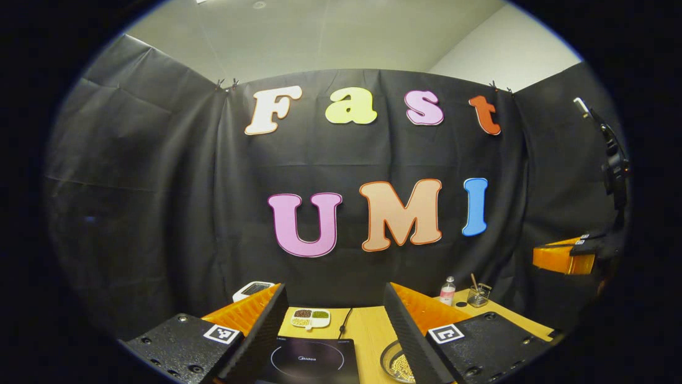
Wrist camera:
Range to the spot at pixel column 404, row 320 (inches)?
=> The spot at pixel column 404, row 320 sits about 3.4in away.
Depth reading at the spot at pixel column 300, row 109 (inches)?
=> I'd say 33.3in.
distance from camera to the spot at pixel column 483, row 198 (inches)?
=> The camera is 30.2in from the spot at pixel column 483, row 198.
Does the spot at pixel column 390, row 203 lie beyond 12in of the camera? Return a boolean.
=> true
Can you measure the spot at pixel column 459, row 277 to the spot at pixel column 300, row 109 (inches)?
=> ~46.9in
